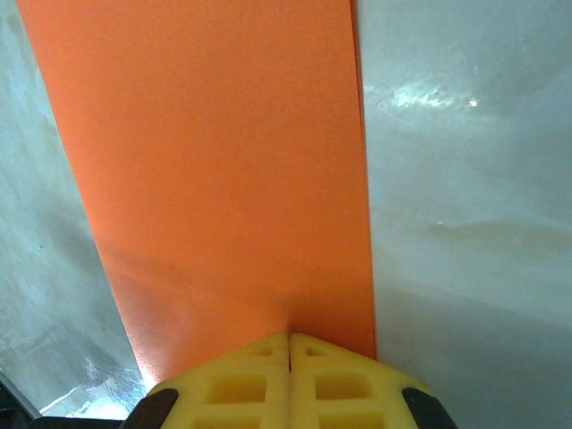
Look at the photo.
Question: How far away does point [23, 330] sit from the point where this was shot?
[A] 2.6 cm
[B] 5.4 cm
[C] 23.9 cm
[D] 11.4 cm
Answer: C

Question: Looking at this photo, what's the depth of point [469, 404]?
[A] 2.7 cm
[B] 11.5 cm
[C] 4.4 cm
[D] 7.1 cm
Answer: D

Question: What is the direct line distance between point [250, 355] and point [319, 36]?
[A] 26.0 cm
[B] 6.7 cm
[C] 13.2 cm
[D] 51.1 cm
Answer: B

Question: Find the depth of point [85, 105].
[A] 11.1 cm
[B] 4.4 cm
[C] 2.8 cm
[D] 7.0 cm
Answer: A

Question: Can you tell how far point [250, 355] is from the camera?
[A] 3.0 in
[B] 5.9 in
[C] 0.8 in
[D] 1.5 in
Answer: A

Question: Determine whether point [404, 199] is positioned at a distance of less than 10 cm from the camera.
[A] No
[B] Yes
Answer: B

